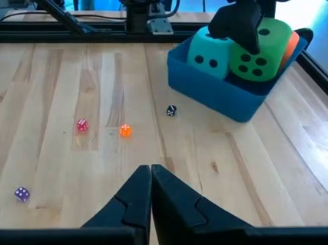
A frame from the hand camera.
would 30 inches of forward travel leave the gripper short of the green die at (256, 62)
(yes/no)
No

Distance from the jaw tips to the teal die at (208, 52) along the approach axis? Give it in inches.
15.2 inches

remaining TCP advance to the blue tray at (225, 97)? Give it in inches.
12.7 inches

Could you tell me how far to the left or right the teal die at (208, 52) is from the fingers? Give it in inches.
Right by 5.0 inches

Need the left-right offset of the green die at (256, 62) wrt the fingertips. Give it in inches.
Right by 7.9 inches

